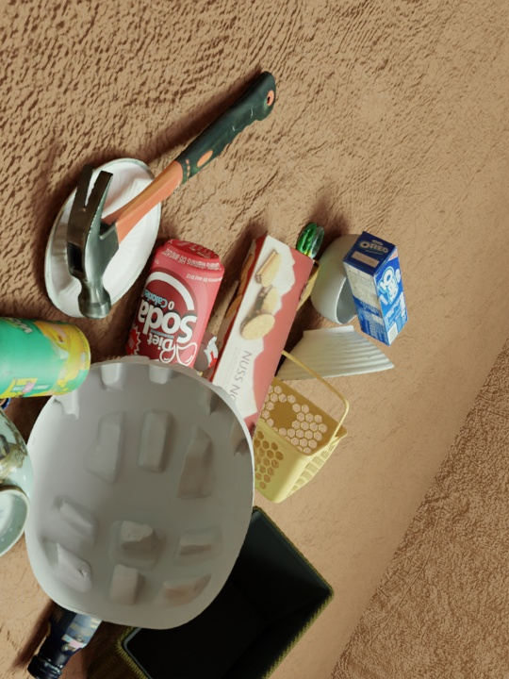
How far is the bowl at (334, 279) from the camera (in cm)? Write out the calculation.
Opposite edges: (340, 236), (338, 324)
Real size ≈ 12.9 cm
Apparent size = √((340 - 338)² + (324 - 236)²) = 88 px
Focal length ≈ 860 px
Distance from the camera = focal length × real size / apparent size = 860 × 12.9 / 88 = 126.1 cm
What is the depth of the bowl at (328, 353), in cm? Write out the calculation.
Opposite edges: (277, 374), (392, 362)
Real size ≈ 17.2 cm
Apparent size = √((392 - 277)² + (374 - 362)²) = 116 px
Distance from the camera = focal length × real size / apparent size = 860 × 17.2 / 116 = 127.5 cm
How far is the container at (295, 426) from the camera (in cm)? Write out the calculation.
Opposite edges: (318, 375), (271, 503)
Real size ≈ 17.4 cm
Apparent size = √((318 - 271)² + (503 - 375)²) = 136 px
Distance from the camera = focal length × real size / apparent size = 860 × 17.4 / 136 = 110.0 cm
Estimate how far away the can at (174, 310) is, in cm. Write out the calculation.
Opposite edges: (195, 243), (159, 361)
Real size ≈ 12.9 cm
Apparent size = √((195 - 159)² + (361 - 243)²) = 123 px
Distance from the camera = focal length × real size / apparent size = 860 × 12.9 / 123 = 90.2 cm
